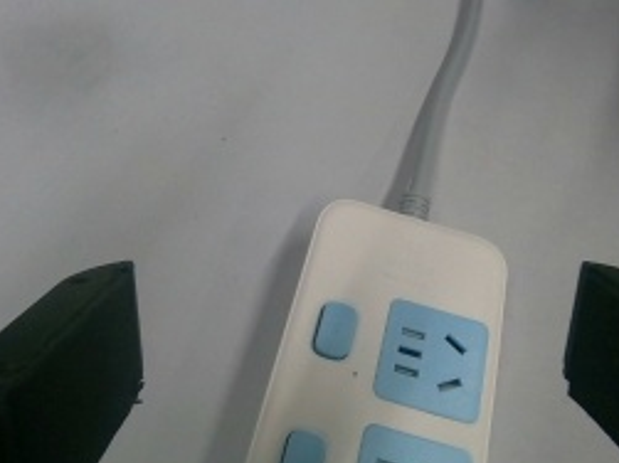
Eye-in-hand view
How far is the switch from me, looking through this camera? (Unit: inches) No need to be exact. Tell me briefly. 7 inches.
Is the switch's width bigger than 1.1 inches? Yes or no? No.
